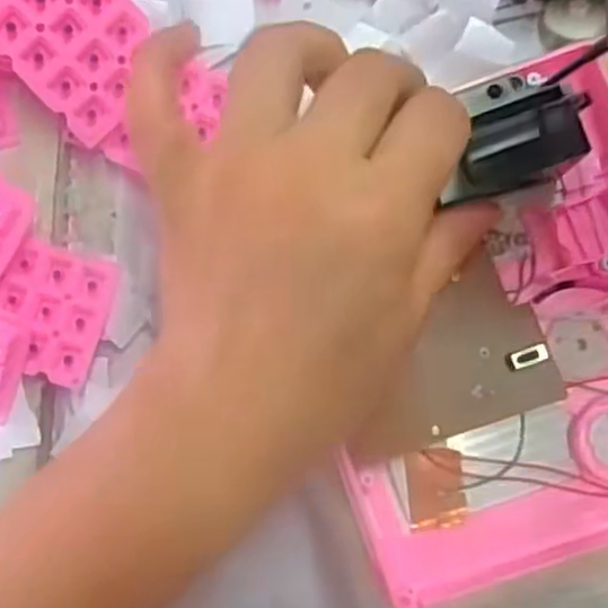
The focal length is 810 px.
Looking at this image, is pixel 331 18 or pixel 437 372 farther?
pixel 331 18

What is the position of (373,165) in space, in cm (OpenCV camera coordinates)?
(1.8, -3.6, 21.5)

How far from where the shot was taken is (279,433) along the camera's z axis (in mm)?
230

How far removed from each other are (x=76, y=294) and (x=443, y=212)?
0.14 m

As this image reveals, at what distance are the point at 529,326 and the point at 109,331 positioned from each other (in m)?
0.16

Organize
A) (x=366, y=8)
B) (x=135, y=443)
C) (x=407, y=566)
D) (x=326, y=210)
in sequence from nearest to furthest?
(x=326, y=210)
(x=135, y=443)
(x=407, y=566)
(x=366, y=8)

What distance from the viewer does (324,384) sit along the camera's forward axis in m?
0.22

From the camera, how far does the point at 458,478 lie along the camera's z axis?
11.22 inches

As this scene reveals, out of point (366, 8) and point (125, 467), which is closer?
point (125, 467)

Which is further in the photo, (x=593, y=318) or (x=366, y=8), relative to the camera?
(x=366, y=8)

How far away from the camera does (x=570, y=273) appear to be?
11.44 inches

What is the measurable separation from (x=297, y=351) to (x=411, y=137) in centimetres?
6.6

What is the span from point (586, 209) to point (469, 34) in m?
0.08

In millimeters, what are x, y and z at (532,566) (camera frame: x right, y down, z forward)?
(78, 90, 283)

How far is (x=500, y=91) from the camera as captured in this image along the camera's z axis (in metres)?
0.28

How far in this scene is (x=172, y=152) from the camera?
0.759ft

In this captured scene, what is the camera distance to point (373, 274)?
212 mm

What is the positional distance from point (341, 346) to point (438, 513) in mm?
99

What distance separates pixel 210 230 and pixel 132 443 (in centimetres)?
6.7

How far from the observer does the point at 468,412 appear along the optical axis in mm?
283

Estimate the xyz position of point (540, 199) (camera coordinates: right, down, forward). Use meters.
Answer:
(0.084, -0.037, 0.294)

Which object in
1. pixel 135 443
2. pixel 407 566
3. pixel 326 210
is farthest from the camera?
pixel 407 566

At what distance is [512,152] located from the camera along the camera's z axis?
0.26m
